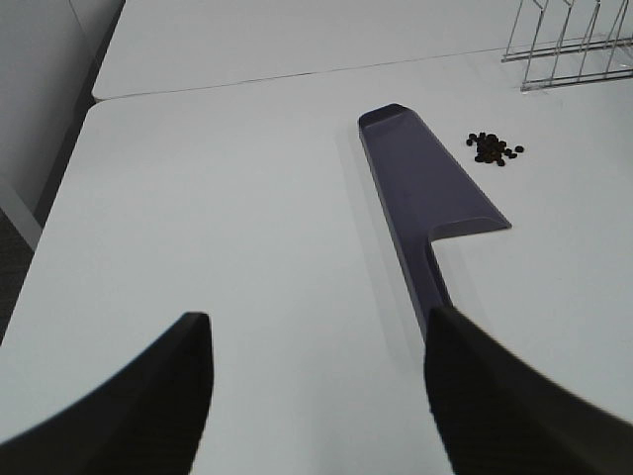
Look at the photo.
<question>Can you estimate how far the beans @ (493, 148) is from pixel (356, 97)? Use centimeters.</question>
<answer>around 19.4 cm</answer>
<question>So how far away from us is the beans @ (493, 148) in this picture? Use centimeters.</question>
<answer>around 56.5 cm</answer>
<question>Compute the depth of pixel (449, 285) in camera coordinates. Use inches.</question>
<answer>around 17.2 in</answer>
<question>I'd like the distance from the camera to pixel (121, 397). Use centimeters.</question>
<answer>around 8.0 cm</answer>
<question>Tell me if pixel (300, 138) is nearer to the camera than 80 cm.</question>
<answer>yes</answer>
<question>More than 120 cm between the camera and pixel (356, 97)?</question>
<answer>no</answer>
